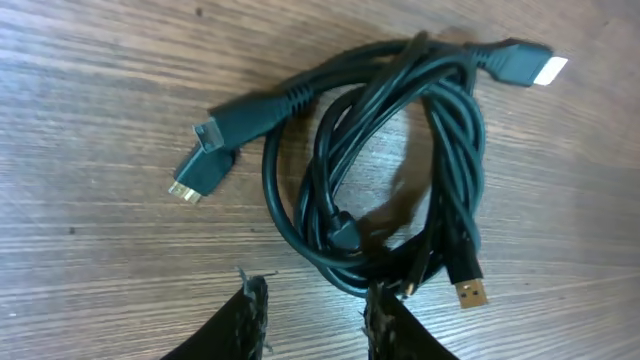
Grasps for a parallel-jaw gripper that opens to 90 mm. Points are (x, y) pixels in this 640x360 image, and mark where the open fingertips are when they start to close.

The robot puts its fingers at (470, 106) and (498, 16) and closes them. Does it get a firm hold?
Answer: Yes

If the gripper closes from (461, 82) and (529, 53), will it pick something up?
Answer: No

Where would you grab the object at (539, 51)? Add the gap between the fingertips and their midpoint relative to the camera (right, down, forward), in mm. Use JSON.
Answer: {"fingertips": [[482, 104], [503, 24]], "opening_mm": 42, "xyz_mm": [94, -63, 175]}

